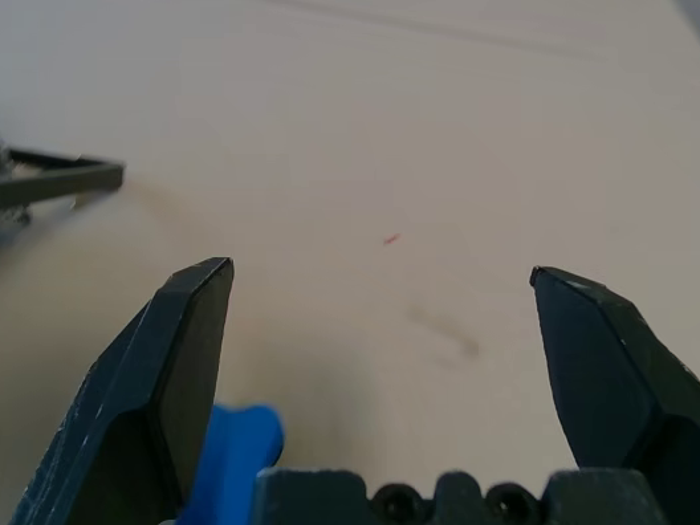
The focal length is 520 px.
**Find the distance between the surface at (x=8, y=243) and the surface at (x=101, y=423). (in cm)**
16.2 cm

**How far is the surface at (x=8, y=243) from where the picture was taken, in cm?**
20.1 cm

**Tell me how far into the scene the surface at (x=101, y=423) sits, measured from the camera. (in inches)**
3.0 in

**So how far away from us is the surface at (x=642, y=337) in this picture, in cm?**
8.8 cm

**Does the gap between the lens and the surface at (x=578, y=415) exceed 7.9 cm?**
Yes

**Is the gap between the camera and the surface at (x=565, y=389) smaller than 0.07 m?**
No

